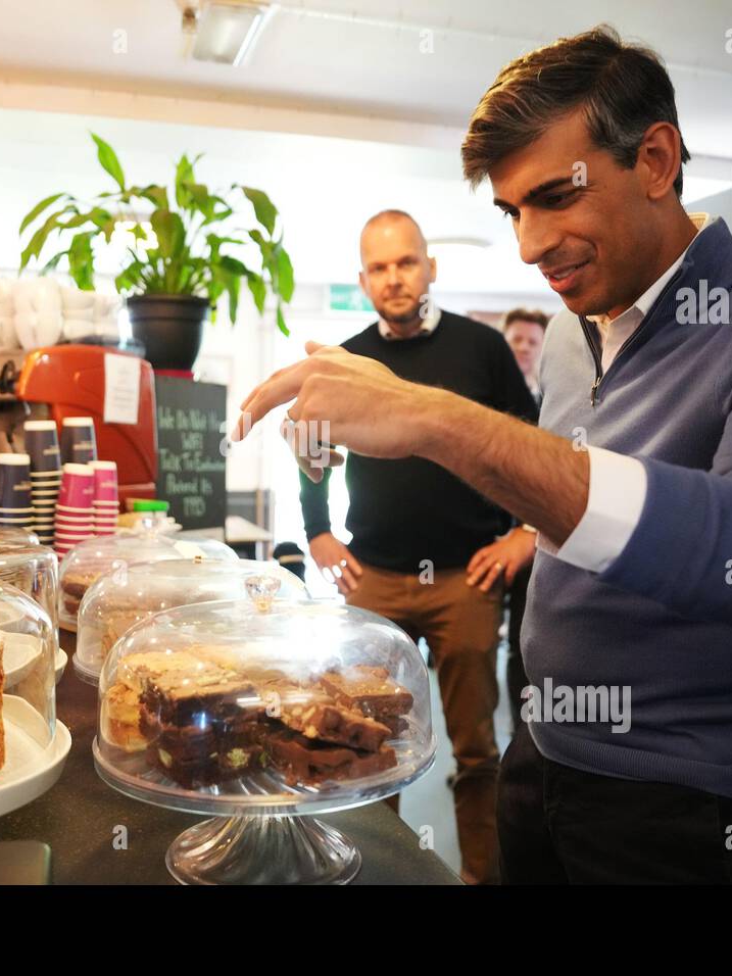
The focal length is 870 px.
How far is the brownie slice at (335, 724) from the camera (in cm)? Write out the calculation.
Opposite edges: (279, 714), (392, 736)
Physical size ~ 13.5 cm
Size in pixels = sqrt((392 - 279)**2 + (736 - 714)**2) = 115 px
Depth = focal length * physical size / size in pixels = 870 * 13.5 / 115 = 102.1 cm
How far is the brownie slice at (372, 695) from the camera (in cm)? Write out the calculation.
Opposite edges: (319, 679), (407, 726)
Physical size ~ 12.6 cm
Size in pixels = sqrt((407 - 319)**2 + (726 - 679)**2) = 100 px
Depth = focal length * physical size / size in pixels = 870 * 12.6 / 100 = 109.6 cm
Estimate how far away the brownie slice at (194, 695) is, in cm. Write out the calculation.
Opposite edges: (139, 703), (263, 703)
Physical size ~ 14.7 cm
Size in pixels = 263 - 139 = 124 px
Depth = focal length * physical size / size in pixels = 870 * 14.7 / 124 = 103.1 cm
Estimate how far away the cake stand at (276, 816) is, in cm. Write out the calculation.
Opposite edges: (93, 760), (432, 762)
Physical size ~ 37.9 cm
Size in pixels = sqrt((432 - 93)**2 + (762 - 760)**2) = 339 px
Depth = focal length * physical size / size in pixels = 870 * 37.9 / 339 = 97.3 cm
